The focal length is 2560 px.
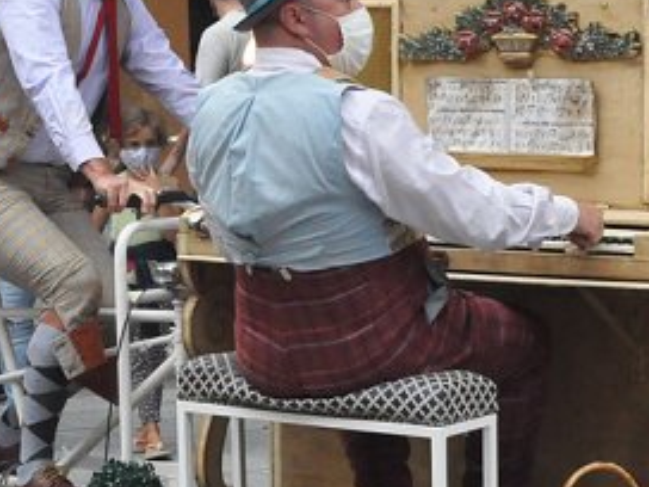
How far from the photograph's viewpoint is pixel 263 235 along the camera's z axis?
568cm

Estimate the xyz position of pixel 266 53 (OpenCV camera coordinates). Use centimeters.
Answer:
(-13, -43, 577)

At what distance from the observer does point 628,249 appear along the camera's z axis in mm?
5679

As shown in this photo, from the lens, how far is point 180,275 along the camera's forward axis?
6.69 m

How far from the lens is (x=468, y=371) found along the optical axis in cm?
572

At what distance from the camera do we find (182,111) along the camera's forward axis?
7189mm

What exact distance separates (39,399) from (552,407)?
1.44 metres

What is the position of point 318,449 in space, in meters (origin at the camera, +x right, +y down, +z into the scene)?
(-0.02, 0.56, 6.97)

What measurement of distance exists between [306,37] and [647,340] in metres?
1.23

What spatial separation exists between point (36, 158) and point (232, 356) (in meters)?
1.43

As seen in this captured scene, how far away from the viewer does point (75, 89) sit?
22.5ft

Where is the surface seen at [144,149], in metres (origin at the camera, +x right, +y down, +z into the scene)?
(-1.12, -0.58, 15.91)

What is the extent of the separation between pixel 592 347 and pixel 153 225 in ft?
3.88

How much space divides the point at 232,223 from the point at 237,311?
0.86 ft

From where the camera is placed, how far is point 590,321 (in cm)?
641

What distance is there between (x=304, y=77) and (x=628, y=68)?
0.97m

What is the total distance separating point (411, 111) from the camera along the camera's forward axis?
262 inches

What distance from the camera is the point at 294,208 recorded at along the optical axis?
5.63 m
